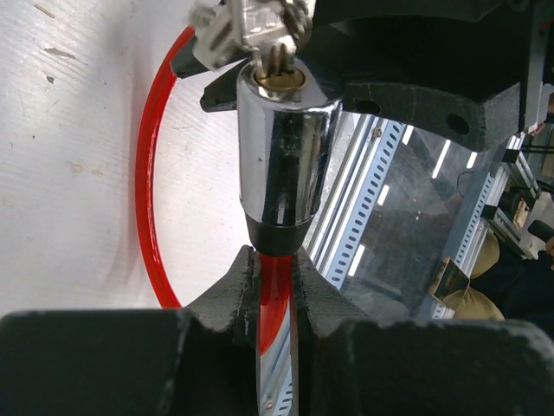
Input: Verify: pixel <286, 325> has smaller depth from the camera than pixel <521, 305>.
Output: yes
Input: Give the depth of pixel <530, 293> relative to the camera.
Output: 909 mm
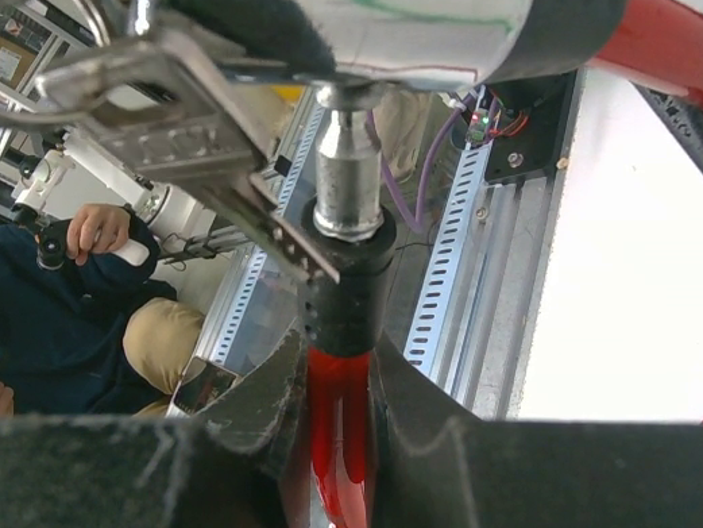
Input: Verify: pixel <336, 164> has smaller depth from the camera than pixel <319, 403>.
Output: yes
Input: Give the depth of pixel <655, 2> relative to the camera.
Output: 79 mm
